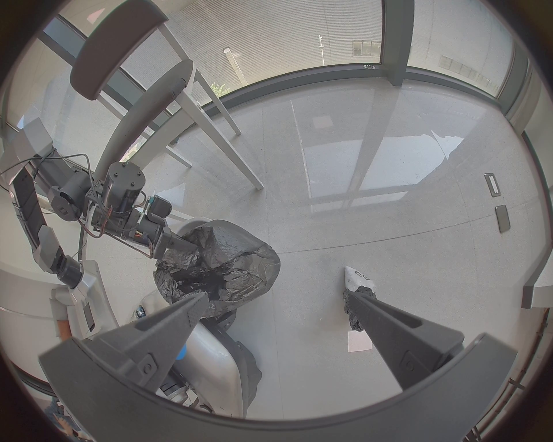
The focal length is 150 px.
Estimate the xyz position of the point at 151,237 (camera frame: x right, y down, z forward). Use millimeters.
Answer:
(-221, 29, 215)

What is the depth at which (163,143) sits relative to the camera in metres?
0.26

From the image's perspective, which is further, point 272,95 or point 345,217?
point 272,95

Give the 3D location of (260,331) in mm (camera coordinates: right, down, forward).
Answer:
(-56, 385, 448)

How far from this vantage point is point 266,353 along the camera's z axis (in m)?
0.42

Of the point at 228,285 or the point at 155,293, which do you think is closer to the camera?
the point at 228,285

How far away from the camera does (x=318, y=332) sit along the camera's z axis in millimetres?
398

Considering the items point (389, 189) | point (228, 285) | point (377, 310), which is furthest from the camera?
point (389, 189)

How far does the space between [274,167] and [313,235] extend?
0.32 meters

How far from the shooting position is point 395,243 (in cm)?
39.5

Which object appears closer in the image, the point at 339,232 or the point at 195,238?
the point at 195,238

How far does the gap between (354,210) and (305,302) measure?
33.8cm

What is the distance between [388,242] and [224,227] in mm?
478

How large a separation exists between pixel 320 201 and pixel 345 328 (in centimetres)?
42.5

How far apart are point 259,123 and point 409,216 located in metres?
0.78

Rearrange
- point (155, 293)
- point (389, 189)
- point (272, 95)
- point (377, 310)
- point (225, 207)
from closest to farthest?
point (377, 310), point (155, 293), point (389, 189), point (225, 207), point (272, 95)

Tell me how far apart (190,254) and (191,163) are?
69.9cm

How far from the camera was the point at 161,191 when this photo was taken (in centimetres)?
80.3

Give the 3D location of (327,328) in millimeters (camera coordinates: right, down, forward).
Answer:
(163, 337, 394)

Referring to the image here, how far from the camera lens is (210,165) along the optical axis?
70.7cm

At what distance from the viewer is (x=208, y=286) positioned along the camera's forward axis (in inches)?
11.12

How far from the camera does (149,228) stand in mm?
212

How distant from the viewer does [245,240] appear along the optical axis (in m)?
0.29
